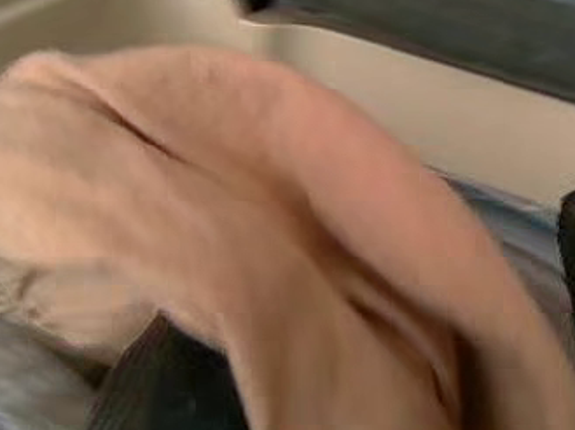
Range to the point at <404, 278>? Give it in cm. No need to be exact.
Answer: 6 cm.
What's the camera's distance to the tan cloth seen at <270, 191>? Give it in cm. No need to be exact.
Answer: 7 cm.
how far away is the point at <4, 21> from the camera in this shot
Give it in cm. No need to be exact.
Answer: 33 cm.
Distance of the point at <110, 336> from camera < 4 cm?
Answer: Nope.
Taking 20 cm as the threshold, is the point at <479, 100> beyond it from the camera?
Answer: Yep.
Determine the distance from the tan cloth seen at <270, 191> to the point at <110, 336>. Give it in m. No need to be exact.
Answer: 0.03 m.
